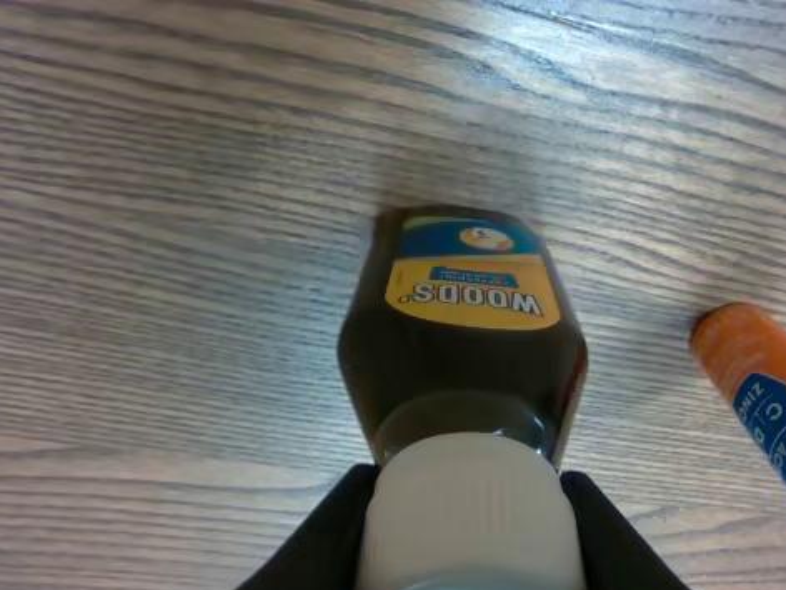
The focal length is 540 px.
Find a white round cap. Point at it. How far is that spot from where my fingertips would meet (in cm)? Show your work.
Where the fingertips would meet: at (463, 493), depth: about 9.5 cm
White round cap: at (472, 525), depth: about 6.7 cm
Forward = object depth - fingertip depth = 6.7 - 9.5 = -2.8 cm
Right of the fingertips: about 0.1 cm
Down from the fingertips: about -0.6 cm
Straight-line distance = sqrt(forward^2 + right^2 + down^2) = sqrt((-2.8)^2 + 0.1^2 + (-0.6)^2) = 2.9 cm
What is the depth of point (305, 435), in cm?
19.2
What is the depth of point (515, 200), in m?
0.154
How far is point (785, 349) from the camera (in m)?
0.153
